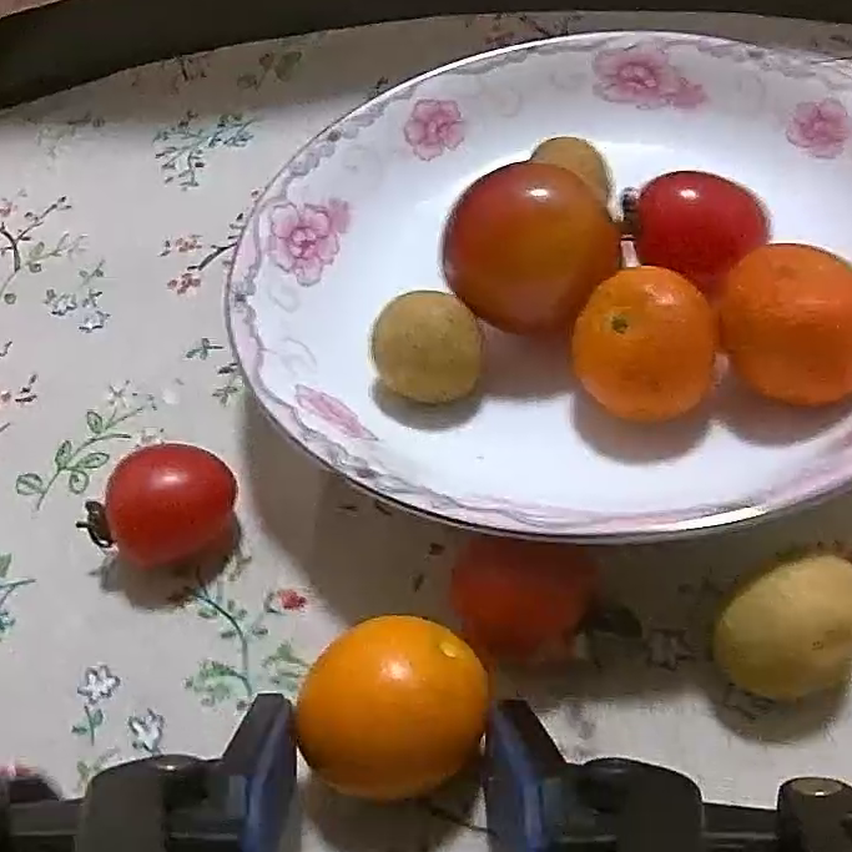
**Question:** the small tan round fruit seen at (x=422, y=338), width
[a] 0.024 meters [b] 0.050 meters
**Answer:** [a] 0.024 meters

